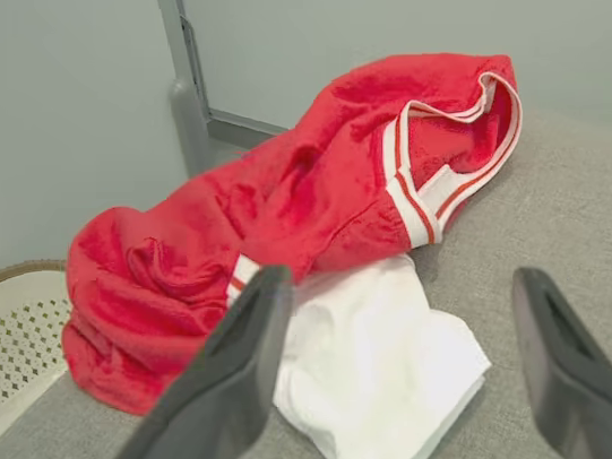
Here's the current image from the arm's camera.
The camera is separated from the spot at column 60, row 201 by 69.9 cm.
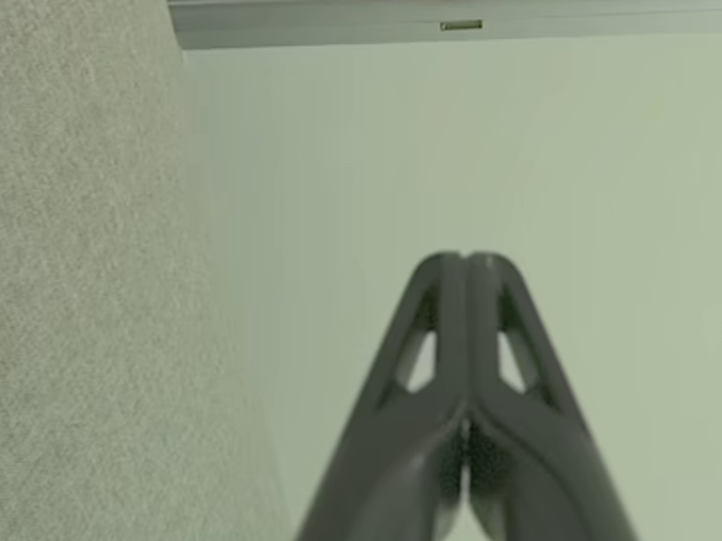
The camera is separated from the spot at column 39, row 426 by 27.4 cm.
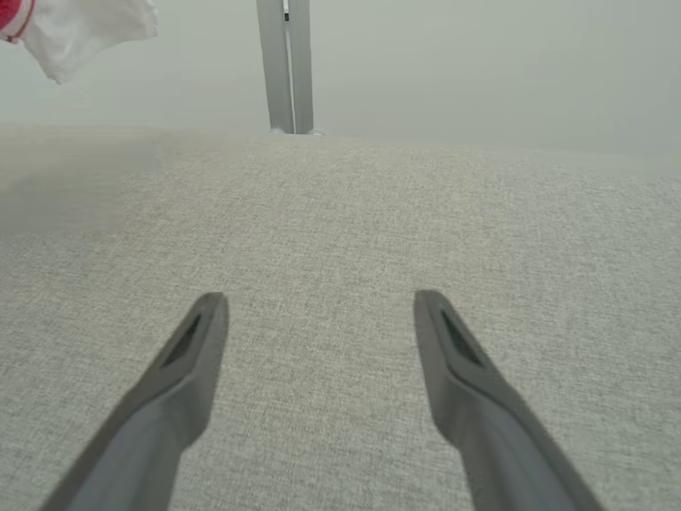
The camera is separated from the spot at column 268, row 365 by 19.8 cm.
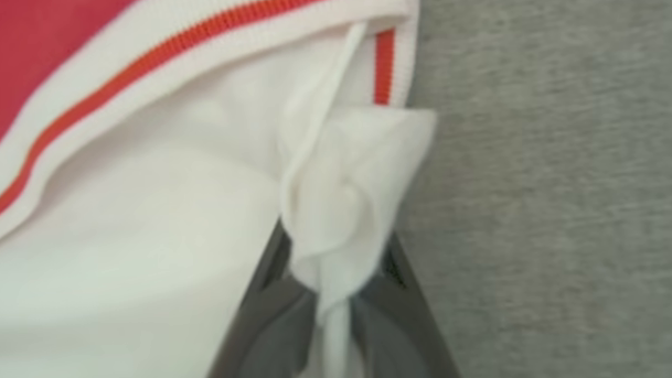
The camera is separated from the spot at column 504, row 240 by 9.9 cm.
